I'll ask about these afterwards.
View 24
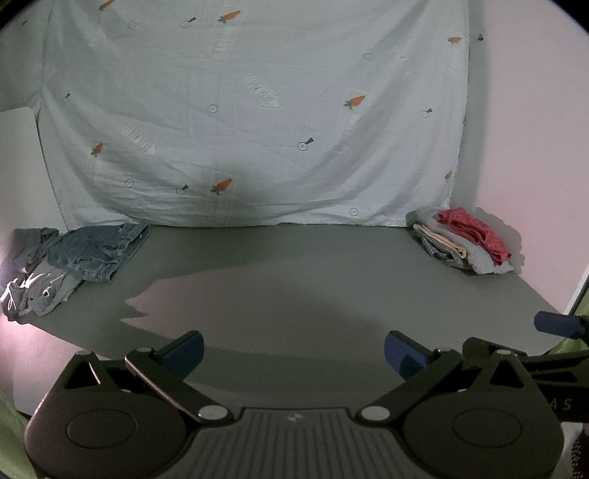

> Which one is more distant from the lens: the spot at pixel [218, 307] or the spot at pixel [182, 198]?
The spot at pixel [182, 198]
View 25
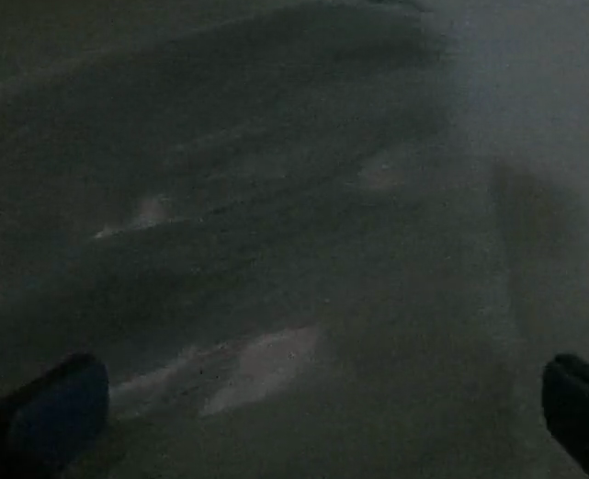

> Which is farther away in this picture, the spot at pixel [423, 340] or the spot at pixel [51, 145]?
The spot at pixel [51, 145]
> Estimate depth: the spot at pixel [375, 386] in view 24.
0.398 m
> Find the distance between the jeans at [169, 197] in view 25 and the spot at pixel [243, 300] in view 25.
0.064 m
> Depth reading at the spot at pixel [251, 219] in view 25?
0.275 m
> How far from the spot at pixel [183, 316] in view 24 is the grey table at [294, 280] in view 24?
0.268 m
